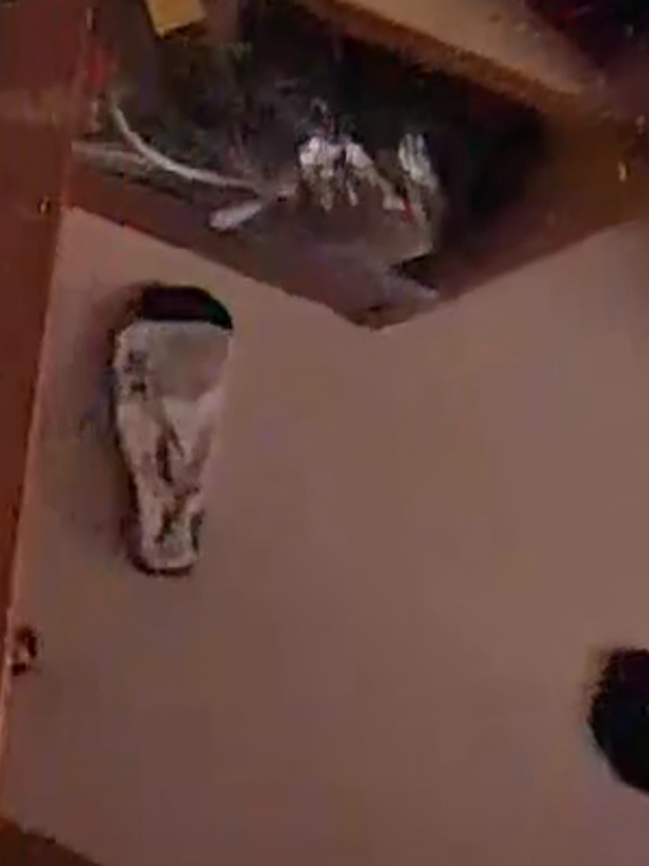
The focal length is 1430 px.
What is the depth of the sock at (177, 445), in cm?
95.7
